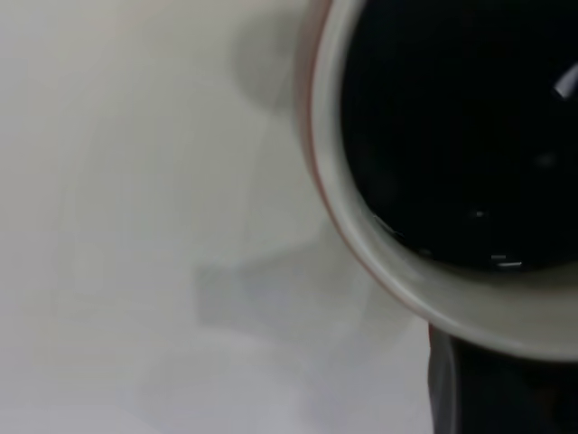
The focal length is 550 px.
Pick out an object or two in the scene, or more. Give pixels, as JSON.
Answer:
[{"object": "coffee", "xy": [461, 117]}]

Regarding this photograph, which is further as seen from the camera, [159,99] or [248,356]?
[248,356]

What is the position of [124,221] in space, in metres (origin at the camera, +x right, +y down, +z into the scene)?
(-0.062, -0.001, 0.202)

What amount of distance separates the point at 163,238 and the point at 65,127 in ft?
0.168

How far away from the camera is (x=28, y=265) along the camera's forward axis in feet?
0.693

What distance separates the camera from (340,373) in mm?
211

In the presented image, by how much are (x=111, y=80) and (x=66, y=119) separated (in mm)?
22

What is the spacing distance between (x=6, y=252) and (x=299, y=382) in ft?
0.397

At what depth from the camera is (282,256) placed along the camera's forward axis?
0.656 feet

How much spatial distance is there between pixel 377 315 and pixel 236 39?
10.8 cm

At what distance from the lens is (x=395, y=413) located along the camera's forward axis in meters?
0.213

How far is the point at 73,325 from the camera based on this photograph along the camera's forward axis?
0.711 feet

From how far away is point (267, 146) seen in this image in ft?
0.621

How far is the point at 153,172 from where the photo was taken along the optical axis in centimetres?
19.6

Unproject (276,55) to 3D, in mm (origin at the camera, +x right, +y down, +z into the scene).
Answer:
(-6, -55, 180)

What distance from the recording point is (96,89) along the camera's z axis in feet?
0.621

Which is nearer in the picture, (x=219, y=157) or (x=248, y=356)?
(x=219, y=157)
